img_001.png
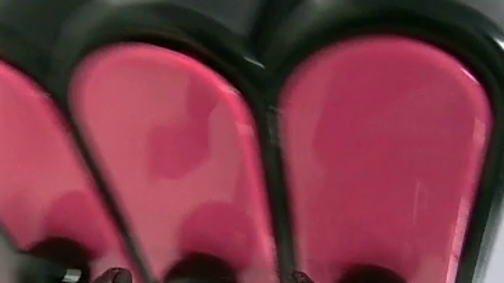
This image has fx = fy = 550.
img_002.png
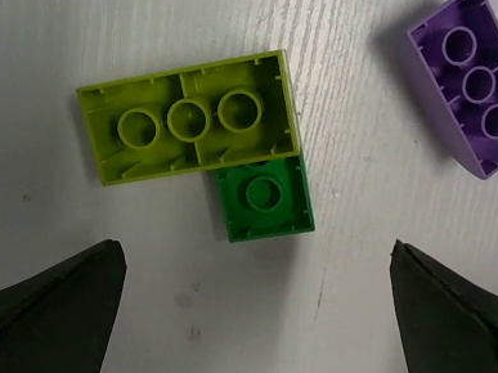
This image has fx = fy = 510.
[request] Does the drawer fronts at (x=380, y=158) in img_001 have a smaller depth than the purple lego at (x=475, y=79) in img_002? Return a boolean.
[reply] true
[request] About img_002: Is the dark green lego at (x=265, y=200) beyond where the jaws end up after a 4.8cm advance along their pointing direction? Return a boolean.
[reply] false
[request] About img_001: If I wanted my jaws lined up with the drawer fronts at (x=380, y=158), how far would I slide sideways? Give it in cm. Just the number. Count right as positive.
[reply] 4.6
